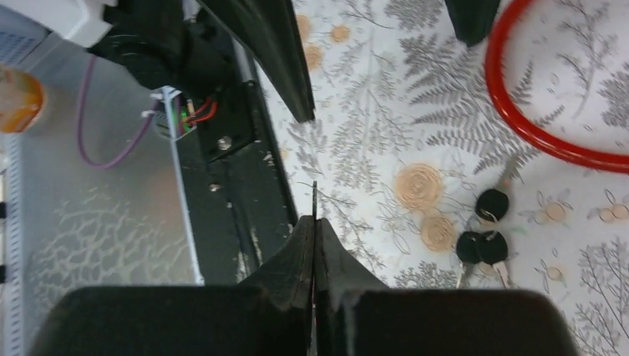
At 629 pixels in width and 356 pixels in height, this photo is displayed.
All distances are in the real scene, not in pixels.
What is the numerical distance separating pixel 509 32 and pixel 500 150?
0.097 meters

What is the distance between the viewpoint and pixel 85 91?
552 millimetres

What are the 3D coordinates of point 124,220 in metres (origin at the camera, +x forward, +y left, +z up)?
(0.458, 0.242, -0.054)

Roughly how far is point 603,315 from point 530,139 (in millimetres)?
125

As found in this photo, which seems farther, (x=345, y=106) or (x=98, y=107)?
(x=98, y=107)

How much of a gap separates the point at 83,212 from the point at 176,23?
322 millimetres

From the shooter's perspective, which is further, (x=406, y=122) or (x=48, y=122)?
(x=48, y=122)

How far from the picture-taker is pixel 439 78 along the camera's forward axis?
0.308 metres

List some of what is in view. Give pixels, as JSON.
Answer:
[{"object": "red cable lock", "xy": [519, 124]}]

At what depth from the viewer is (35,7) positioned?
26.1 cm

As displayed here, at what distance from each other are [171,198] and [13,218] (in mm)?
357

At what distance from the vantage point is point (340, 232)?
324 millimetres

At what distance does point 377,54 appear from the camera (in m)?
0.339

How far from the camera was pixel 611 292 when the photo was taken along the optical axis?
0.759 feet

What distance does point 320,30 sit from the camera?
373mm

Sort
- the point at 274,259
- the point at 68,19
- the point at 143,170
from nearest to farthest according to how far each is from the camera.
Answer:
the point at 274,259 < the point at 68,19 < the point at 143,170

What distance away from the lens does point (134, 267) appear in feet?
1.420

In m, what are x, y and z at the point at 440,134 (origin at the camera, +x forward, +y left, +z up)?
(0.299, -0.105, 0.036)
